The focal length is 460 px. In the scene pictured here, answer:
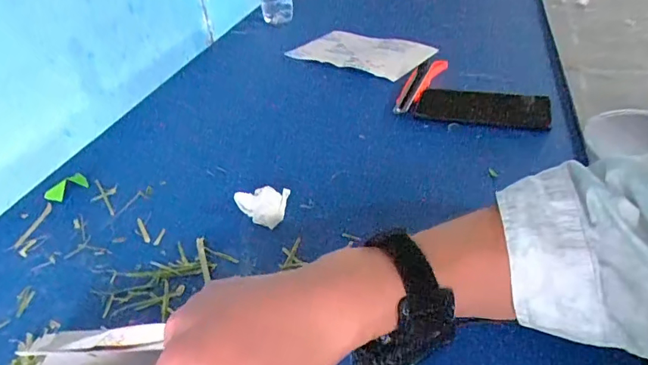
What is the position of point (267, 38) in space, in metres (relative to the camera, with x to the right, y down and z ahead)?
(-0.124, -0.314, 1.010)

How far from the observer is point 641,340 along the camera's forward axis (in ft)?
0.942

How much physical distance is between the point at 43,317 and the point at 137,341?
12.8cm

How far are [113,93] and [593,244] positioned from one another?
1.884 metres

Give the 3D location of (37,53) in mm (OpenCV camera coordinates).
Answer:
(-1049, -470, 1692)

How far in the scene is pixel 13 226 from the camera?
49.4 cm

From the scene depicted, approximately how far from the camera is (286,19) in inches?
40.65

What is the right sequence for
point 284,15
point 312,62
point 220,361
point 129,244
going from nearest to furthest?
point 220,361
point 129,244
point 312,62
point 284,15

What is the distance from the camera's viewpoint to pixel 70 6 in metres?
1.607

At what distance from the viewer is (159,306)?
0.388 meters

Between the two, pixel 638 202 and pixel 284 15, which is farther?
pixel 284 15

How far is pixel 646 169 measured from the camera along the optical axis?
0.954 feet

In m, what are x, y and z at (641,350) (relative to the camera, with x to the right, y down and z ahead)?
(0.199, 0.105, 0.289)

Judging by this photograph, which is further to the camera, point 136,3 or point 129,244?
point 136,3

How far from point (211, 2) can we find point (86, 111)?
867mm

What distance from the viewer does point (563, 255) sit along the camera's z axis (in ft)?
0.928

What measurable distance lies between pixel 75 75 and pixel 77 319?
61.48 inches

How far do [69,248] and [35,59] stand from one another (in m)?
1.569

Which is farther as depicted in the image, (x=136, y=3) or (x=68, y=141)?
(x=136, y=3)

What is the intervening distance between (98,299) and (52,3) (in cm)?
156.8

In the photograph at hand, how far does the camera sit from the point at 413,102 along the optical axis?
25.65 inches

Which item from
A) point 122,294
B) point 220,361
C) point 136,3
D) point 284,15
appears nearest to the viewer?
point 220,361

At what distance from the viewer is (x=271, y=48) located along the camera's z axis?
101.0 cm
